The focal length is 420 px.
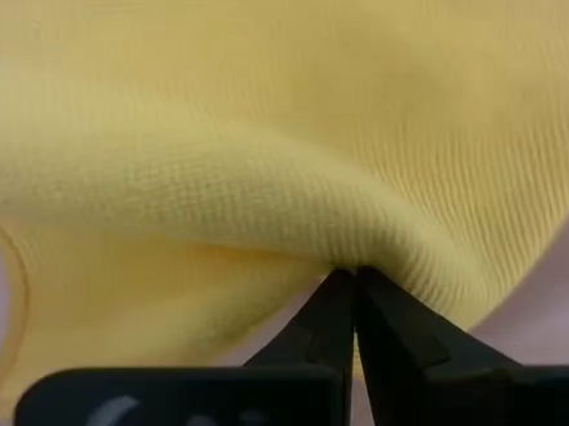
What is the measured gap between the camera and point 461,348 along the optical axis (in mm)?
61

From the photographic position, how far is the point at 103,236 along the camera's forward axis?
10.9 centimetres

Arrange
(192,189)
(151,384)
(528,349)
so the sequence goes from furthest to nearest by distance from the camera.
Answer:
(528,349) > (192,189) > (151,384)

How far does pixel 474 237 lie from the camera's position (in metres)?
0.107

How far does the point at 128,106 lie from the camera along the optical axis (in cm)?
10.2

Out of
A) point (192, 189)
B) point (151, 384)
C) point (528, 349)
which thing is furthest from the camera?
point (528, 349)

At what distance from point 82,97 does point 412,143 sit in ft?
0.270

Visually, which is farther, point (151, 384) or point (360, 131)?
point (360, 131)

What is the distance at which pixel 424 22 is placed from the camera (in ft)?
0.339

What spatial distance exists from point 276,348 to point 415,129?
71mm

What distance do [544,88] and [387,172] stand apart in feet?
0.154

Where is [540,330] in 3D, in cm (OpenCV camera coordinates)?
(8.0, 3.7, 12.4)

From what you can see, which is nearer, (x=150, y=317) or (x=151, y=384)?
(x=151, y=384)

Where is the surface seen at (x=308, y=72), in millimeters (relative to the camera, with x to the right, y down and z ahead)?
(6, -36, 107)

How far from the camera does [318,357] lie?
61mm

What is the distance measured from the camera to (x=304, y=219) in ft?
0.322

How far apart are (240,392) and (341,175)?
7.2 centimetres

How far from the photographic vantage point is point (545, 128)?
105 mm

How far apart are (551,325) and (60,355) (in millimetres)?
144

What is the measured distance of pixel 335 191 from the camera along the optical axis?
0.320ft

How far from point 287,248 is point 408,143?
0.138 feet

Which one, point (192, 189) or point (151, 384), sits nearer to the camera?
point (151, 384)

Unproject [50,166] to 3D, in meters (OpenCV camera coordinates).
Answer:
(-0.052, -0.010, 0.096)
